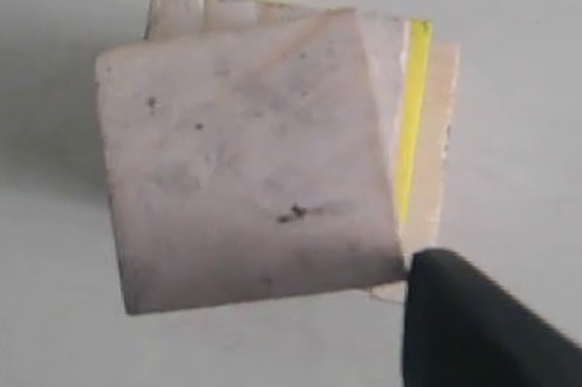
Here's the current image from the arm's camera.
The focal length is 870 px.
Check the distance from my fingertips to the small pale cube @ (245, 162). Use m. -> 0.023m
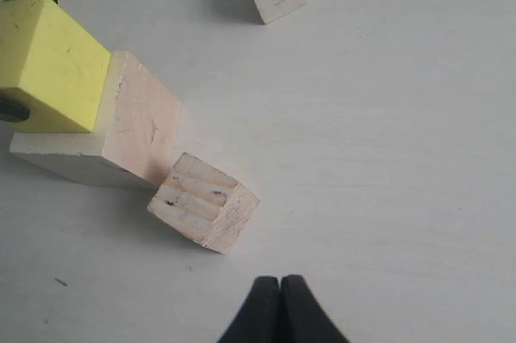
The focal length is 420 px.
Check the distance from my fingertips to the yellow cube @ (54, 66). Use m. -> 0.214m
